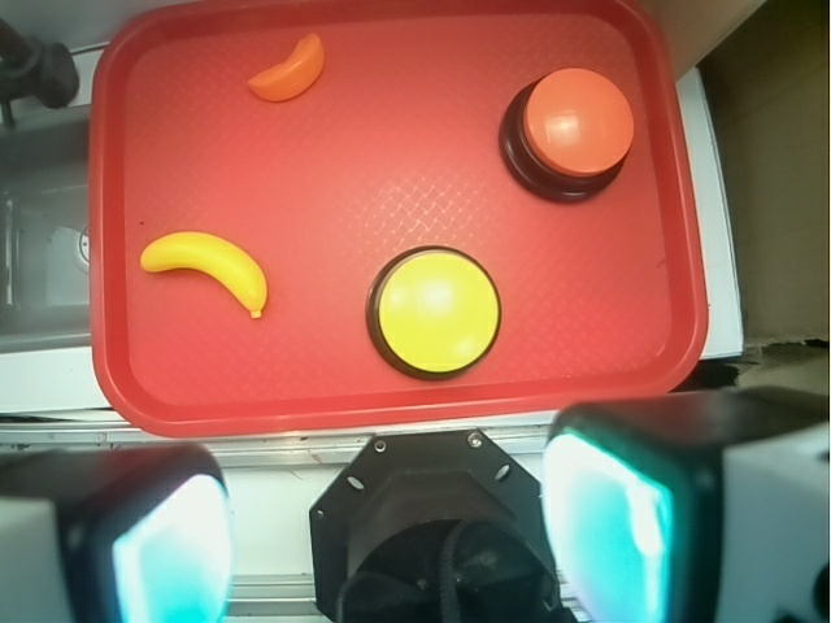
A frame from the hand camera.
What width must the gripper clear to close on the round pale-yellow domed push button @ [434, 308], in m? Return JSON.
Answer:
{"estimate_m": 0.08}
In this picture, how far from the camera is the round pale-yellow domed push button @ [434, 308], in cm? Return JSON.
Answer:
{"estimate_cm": 26}
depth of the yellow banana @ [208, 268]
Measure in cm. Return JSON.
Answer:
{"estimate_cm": 27}
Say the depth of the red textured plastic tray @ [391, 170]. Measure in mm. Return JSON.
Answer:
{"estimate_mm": 296}
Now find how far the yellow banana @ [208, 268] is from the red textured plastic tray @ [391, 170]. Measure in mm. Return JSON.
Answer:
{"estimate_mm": 139}
